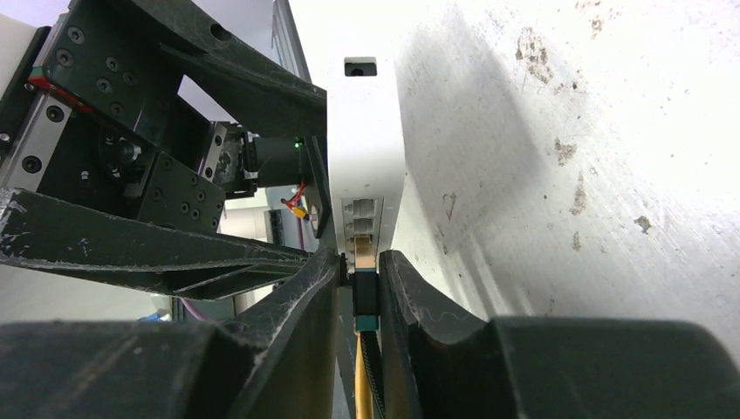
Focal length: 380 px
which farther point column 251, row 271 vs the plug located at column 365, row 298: point column 251, row 271
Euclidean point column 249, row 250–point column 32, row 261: 67 millimeters
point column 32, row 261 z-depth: 112 millimeters
